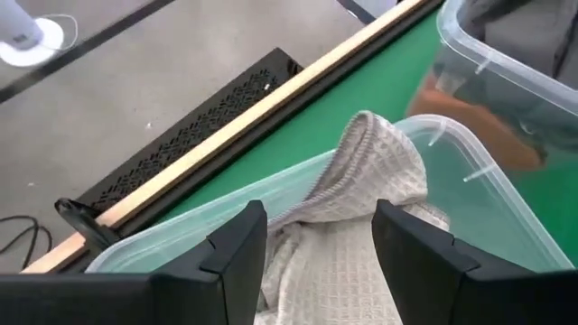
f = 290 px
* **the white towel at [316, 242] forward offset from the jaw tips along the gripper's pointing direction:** 7.2 centimetres
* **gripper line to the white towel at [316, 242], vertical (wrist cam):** 6.2 centimetres down
